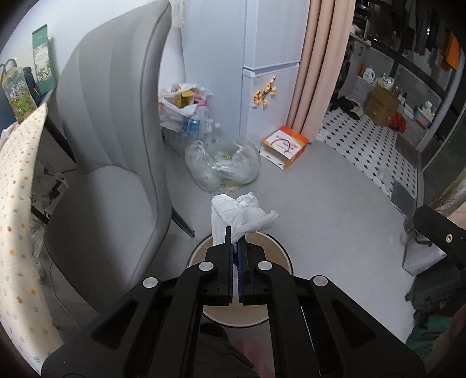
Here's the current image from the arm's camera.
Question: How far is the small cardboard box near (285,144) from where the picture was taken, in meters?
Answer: About 1.057 m.

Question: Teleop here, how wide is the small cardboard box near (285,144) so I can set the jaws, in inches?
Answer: It measures about 8.8 in.

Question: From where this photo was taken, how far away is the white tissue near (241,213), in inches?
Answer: I'd say 5.1 in.

